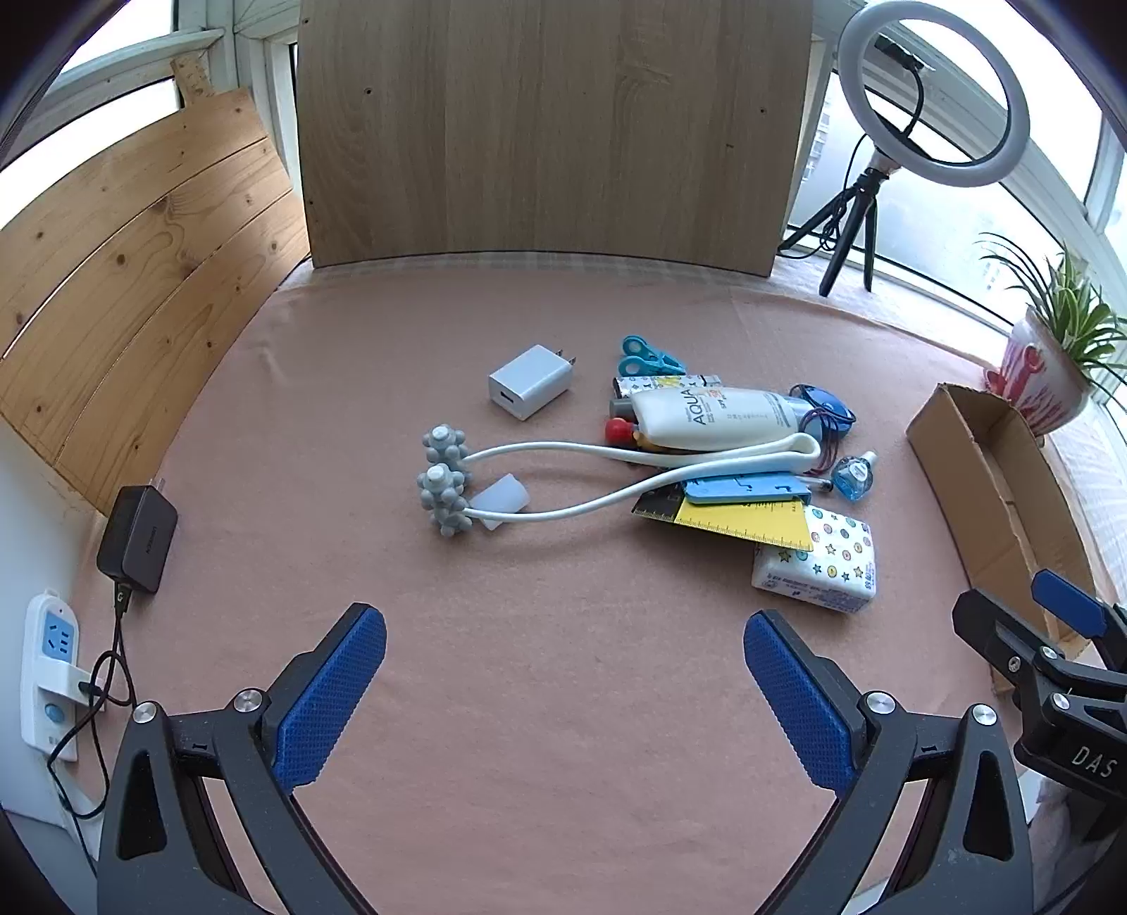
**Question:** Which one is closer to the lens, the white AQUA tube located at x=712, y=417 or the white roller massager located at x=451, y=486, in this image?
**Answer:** The white roller massager.

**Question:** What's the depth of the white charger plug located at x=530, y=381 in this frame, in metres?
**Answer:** About 0.264 m.

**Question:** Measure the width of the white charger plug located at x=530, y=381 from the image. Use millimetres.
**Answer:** About 53 mm.

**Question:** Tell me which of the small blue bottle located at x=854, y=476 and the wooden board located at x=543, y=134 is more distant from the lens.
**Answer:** The wooden board.

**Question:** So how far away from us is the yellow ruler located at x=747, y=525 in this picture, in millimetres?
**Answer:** About 211 mm.

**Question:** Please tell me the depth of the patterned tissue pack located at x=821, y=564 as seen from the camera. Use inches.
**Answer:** About 7.9 in.

